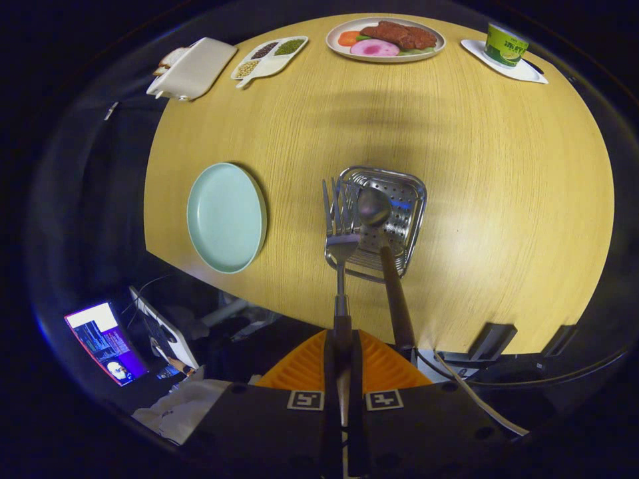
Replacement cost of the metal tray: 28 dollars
Input: Range to the desk at (x=486, y=199), in centimeters? Use a full sentence.
Output: The desk at (x=486, y=199) lies at roughly 20.2 cm from the camera.
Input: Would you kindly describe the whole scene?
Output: A gripper with orange parts holds a fork over a light wooden table, above a perforated metal tray with another utensil resting on it. Around the table are a pale green dish, a plate of food, a divided dish with small contents, and a green cup. A lit screen is visible in the dark area at the lower left.
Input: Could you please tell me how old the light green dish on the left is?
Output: I'm afraid the photo can't show how old that dish is.
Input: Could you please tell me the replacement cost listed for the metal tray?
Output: 28 dollars
Input: For this image, determine the depth of the spot at pixel (x=244, y=122). In centimeters, please. Use a full sentence.
Output: In this image, the depth of the spot at pixel (x=244, y=122) is roughly 33.2 cm.
Input: Ranking the spot at pixel (x=226, y=225) and the spot at pixel (x=184, y=360) by distance from the camera, which comes out farther? Use a full sentence.
Output: Between the spot at pixel (x=184, y=360) and the spot at pixel (x=226, y=225), the one that lies farther from the camera is the spot at pixel (x=184, y=360).
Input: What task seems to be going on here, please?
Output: Handling a fork with a gripper
Input: Need depth of the plate at (x=225, y=218) from the camera. In centimeters, please. Tell me briefly.
Output: The scene depth at the plate at (x=225, y=218) is 36.7 cm.
